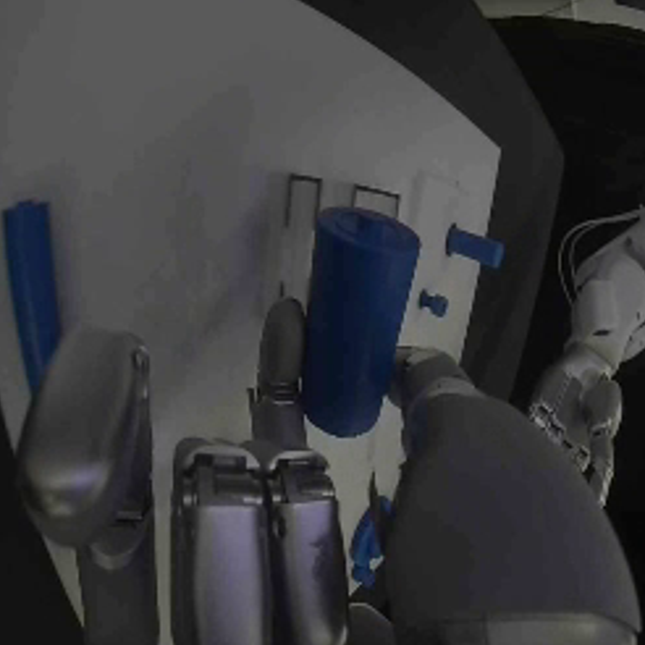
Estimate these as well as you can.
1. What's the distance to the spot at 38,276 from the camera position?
Roughly 0.084 meters
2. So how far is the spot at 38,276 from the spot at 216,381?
Roughly 0.087 meters
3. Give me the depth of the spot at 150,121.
Roughly 0.113 meters
